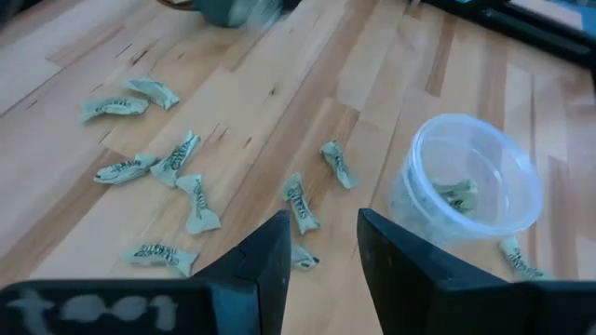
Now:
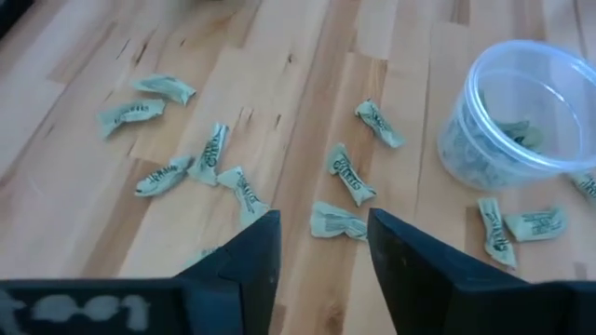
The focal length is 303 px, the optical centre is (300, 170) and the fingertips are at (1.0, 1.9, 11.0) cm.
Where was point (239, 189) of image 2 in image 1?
[194, 195]
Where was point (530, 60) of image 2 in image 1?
[472, 135]
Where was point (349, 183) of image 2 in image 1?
[297, 211]
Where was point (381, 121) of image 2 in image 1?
[340, 162]
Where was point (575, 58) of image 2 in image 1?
[512, 143]
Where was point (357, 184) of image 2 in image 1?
[304, 214]
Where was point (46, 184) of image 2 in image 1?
[10, 152]
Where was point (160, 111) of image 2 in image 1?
[141, 110]
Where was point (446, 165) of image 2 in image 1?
[393, 214]
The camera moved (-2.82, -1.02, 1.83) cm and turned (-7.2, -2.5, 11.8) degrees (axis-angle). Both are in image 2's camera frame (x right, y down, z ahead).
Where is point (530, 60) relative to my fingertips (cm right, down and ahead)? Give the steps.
Same point in image 1: (472, 135)
Lens distortion: small
Corrected for the turn = (472, 135) rotated by (7.2, 2.5, -11.8) degrees = (480, 56)
Shift in x = 480 - 530 = -50 px
Pixels from centre = 480 - 300 = 180 px
Depth = (focal length * move right - pixels from centre * move ahead) / shift = (303 * (-2.82) - 180 * 1.83) / (-50) = (-854.46 - 329.4) / (-50) = -1183.86 / (-50) = 23.7 cm
Right of the camera ~ 18.3 cm
Down from the camera ~ -8.7 cm
Offset = (right, down, depth) - fingertips = (18.3, -8.7, 23.7) - (1.0, 1.9, 11.0) = (17.3, -10.6, 12.7) cm
If I closed now, would that point be between the fingertips? no
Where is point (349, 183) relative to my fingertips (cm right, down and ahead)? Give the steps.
Same point in image 1: (297, 211)
Lens distortion: small
Corrected for the turn = (297, 211) rotated by (7.2, 2.5, -11.8) degrees = (315, 171)
Shift in x = 315 - 349 = -34 px
Pixels from centre = 315 - 300 = 15 px
Depth = (focal length * move right - pixels from centre * move ahead) / shift = (303 * (-2.82) - 15 * 1.83) / (-34) = (-854.46 - 27.45) / (-34) = -881.91 / (-34) = 25.9 cm
Right of the camera = (x - centre x) * depth / focal length = (349 - 300) * 25.9 / 303 = 4.2 cm
Down from the camera = (y - centre y) * depth / focal length = (183 - 170) * 25.9 / 303 = 1.1 cm
Offset = (right, down, depth) - fingertips = (4.2, 1.1, 25.9) - (1.0, 1.9, 11.0) = (3.2, -0.8, 14.9) cm
If I closed now, would that point be between the fingertips? no
